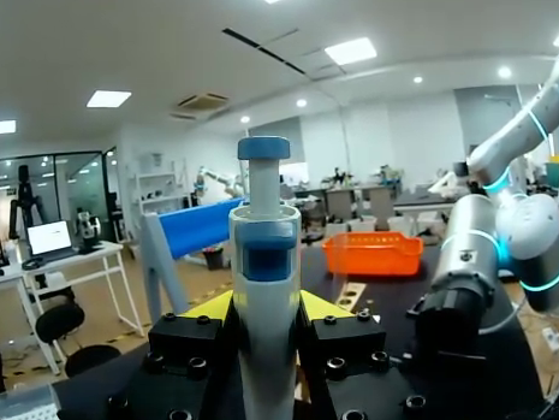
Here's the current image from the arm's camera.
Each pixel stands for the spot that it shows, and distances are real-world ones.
> Between the spot at pixel (x=388, y=154) and the spot at pixel (x=435, y=237), what's the distance?
10.4 ft
> Report the depth value at the spot at pixel (x=388, y=154).
16.1 ft
> For this image, determine the depth of the spot at pixel (x=220, y=267).
10.6 ft
> Please tell me whether the spot at pixel (x=360, y=93) or the spot at pixel (x=435, y=237) is farther from the camera.
the spot at pixel (x=360, y=93)
> Give the depth of the spot at pixel (x=415, y=107) relative to the camera.
14.7 ft
> The spot at pixel (x=338, y=176) — depth?
15.1 ft
